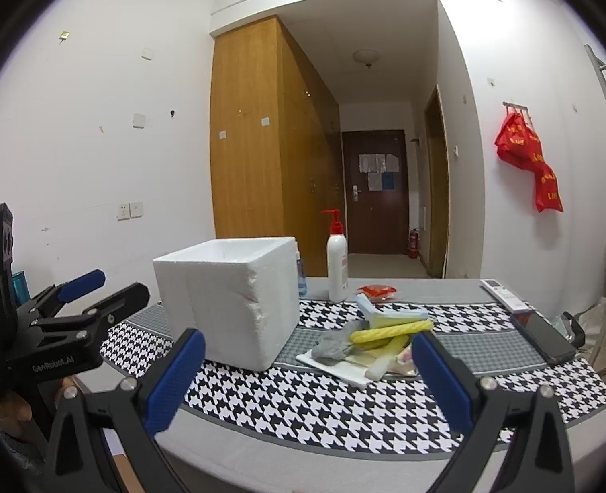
Query: depth from camera for the spot at <190, 153>
Roughly is fine. Tell me briefly.
Result: 1.5 m or so.
Query: If I'm looking through this camera, how far away is the spot at <378, 150>? Roughly is fine. Answer in a sentence.
Result: That's 3.7 m.
Query: Which of the spot at <318, 65> or the spot at <226, 464> is the shorter distance from the camera? Answer in a sentence.
Result: The spot at <226, 464> sits closer.
Query: Answer this for the image: the spot at <507, 238> closer to the camera than the spot at <249, 125>? (Y/N)
Result: Y.
Query: What depth would a depth sensor at the camera report for the spot at <203, 178>? Roughly is fine. Answer in a sentence.
Result: It's about 1.7 m away.
